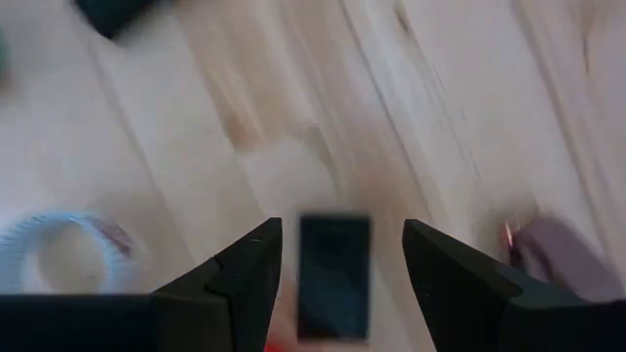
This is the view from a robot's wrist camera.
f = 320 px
Input: How much distance separates the camera from the dark block located at (334, 276)?
Options: 6 inches | 4 inches | 2 inches | 1 inch
Output: 6 inches
Input: How much distance separates the camera from the counter located at (469, 108)?
Output: 6 inches
Input: How much distance separates the camera from the point at (36, 31)?
Options: 6 inches | 22 inches | 40 inches | 12 inches
Output: 6 inches
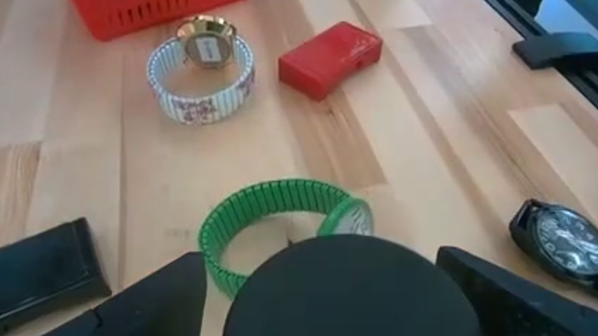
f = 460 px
Input: How much distance separates the camera from the point at (277, 158)?
Options: 5 inches | 10 inches
Output: 10 inches
Input: How much distance separates the camera from the green watch located at (277, 219)?
Options: 9 inches | 5 inches
Output: 9 inches
Input: How much distance separates the camera from the point at (249, 123)?
Options: 29 inches | 48 inches | 17 inches | 10 inches
Output: 10 inches
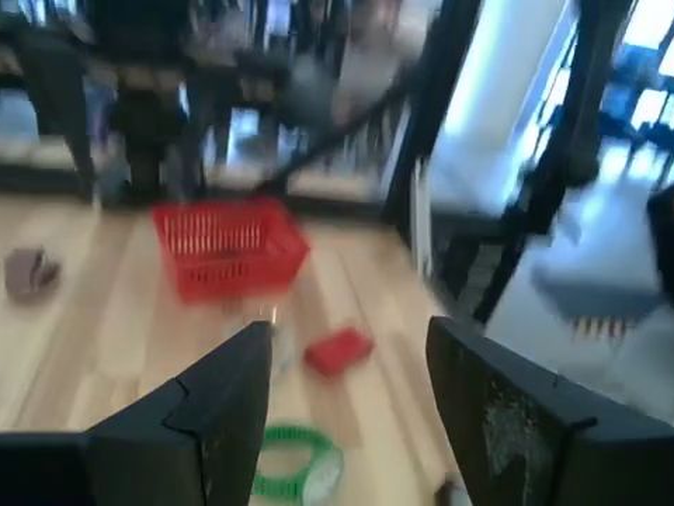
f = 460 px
Input: How much distance separates the camera from the point at (414, 173)?
Options: 115 inches | 245 inches | 25 inches | 54 inches
Output: 25 inches
Input: How much distance separates the camera from the red block located at (339, 349)?
Options: 30 inches | 17 inches | 102 inches | 56 inches
Output: 17 inches
Input: How much distance separates the camera from the point at (532, 222)?
Options: 14 inches | 64 inches | 30 inches | 6 inches
Output: 30 inches
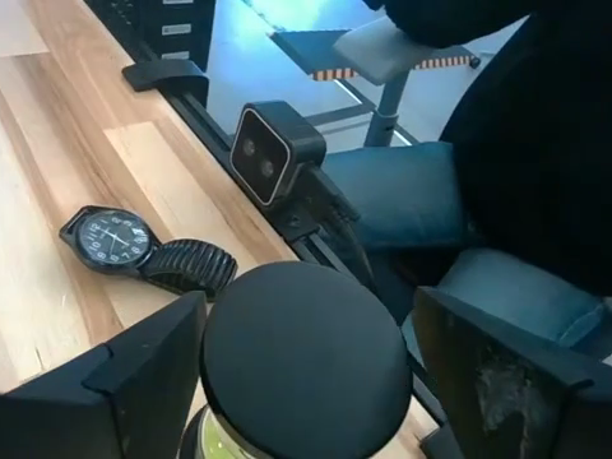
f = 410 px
Input: How much distance separates the camera from the point at (102, 64)?
Options: 12 inches | 6 inches | 3 inches
Output: 12 inches
Input: How much distance separates the camera from the black round lid located at (306, 338)?
Options: 6 inches | 2 inches | 10 inches | 3 inches
Output: 3 inches
Input: How much distance separates the camera from the point at (318, 116)?
Options: 47 inches | 113 inches | 73 inches
Output: 73 inches
